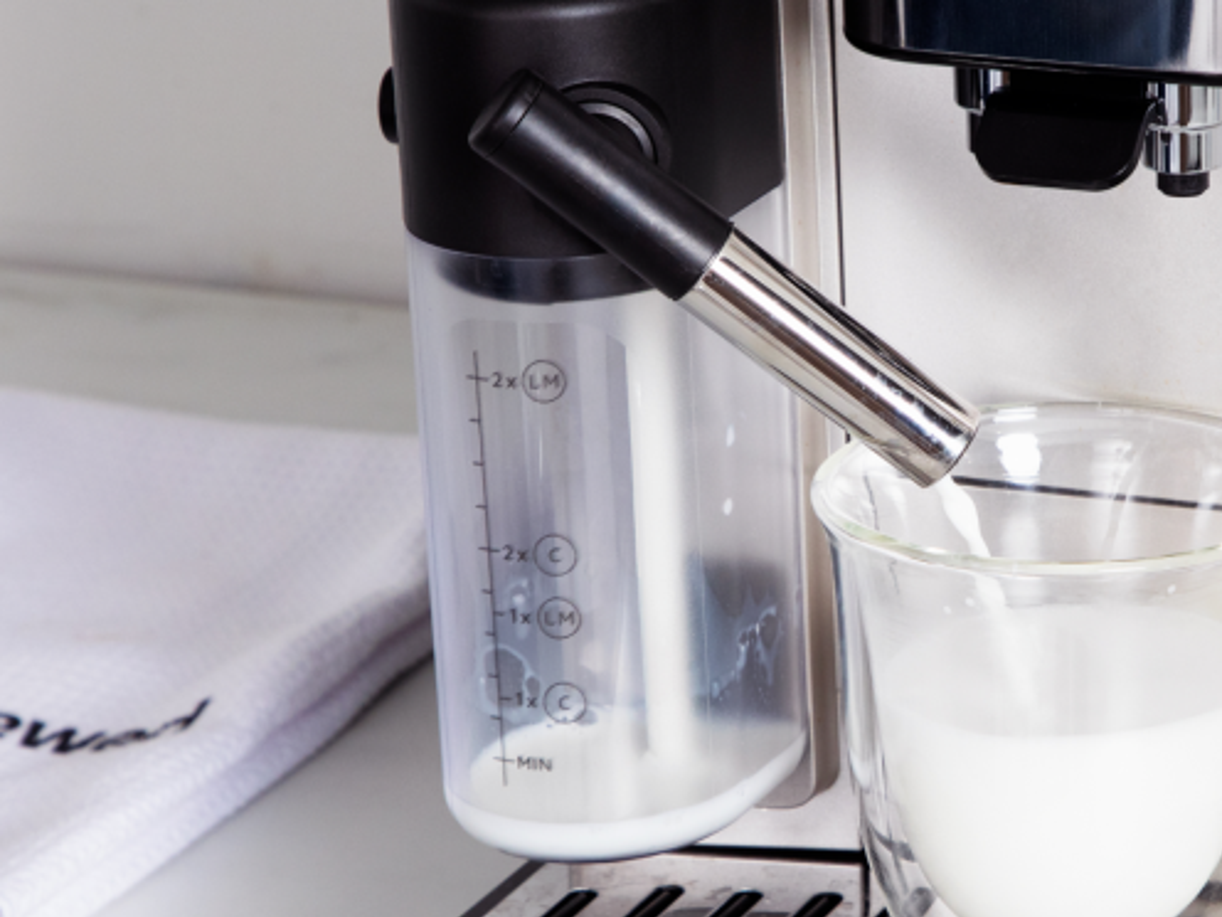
Q1. The clear milk reservoir at [607, 555]: how wide? Measure in millimetres. Number only.
A1. 67

Q2. Whats the length of the clear milk reservoir at [607, 555]
Measure in millimetres. Number only.
A2. 107

